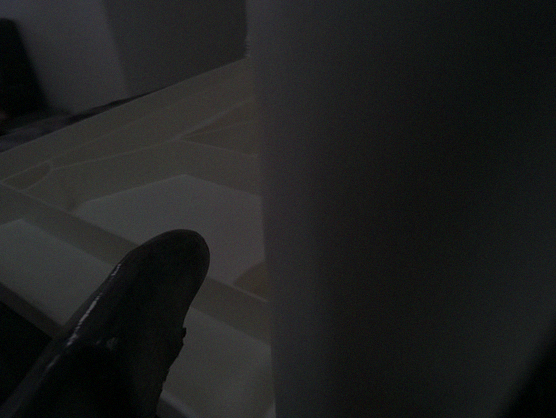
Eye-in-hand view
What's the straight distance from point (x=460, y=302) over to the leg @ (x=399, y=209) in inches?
1.1
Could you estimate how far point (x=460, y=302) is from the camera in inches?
2.7
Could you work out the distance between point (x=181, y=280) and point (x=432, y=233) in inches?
2.0
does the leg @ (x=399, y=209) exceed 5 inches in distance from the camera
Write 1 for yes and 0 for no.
0
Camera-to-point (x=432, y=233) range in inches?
2.5
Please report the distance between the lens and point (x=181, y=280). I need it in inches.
3.0
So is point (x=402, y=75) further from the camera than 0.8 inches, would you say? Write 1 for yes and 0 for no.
1
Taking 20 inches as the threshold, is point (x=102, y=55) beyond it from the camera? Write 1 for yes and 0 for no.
1
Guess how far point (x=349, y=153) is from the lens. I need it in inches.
2.4
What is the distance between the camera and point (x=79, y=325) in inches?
2.4
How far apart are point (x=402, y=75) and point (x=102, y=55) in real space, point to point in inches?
38.0
